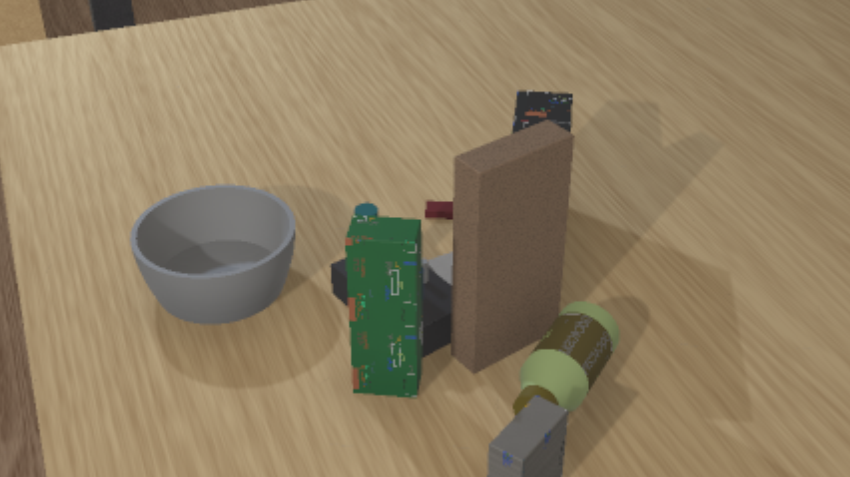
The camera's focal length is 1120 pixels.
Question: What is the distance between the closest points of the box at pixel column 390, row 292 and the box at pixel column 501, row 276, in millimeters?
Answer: 29

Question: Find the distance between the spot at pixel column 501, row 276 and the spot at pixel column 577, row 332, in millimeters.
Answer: 69

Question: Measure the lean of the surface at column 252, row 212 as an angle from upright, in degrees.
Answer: 11

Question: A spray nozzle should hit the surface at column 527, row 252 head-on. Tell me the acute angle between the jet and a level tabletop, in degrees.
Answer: 0

